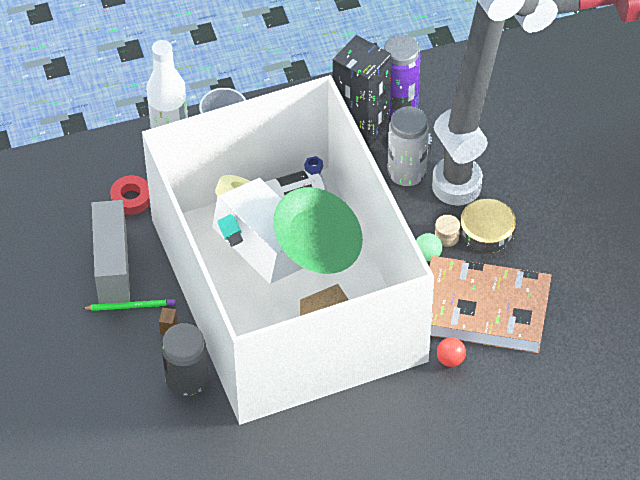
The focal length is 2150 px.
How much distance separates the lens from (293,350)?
9.985 feet

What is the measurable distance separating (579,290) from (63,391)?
79.6cm

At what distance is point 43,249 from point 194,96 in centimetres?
113.4

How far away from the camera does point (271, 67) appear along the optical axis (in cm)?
445.7

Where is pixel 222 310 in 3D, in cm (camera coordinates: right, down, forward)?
(-13.6, 9.8, 300.0)

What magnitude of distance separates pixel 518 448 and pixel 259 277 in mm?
486

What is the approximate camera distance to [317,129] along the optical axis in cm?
333.3

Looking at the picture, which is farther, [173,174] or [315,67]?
[315,67]

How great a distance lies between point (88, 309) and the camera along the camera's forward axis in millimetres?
3263

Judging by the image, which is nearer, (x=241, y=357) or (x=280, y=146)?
(x=241, y=357)

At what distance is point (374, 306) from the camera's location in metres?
3.033

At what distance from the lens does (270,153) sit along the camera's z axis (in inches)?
131.34

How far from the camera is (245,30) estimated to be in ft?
14.823

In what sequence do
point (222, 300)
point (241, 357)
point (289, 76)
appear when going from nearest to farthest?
point (241, 357)
point (222, 300)
point (289, 76)

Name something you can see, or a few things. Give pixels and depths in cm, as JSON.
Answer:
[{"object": "ball", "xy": [429, 245], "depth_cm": 328.5}, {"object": "jar", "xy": [404, 71], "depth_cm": 337.7}]

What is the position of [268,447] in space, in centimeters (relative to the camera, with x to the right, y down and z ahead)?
(-7.5, 30.1, 312.4)

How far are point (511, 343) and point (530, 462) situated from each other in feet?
0.650

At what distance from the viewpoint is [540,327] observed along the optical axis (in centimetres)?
320.8
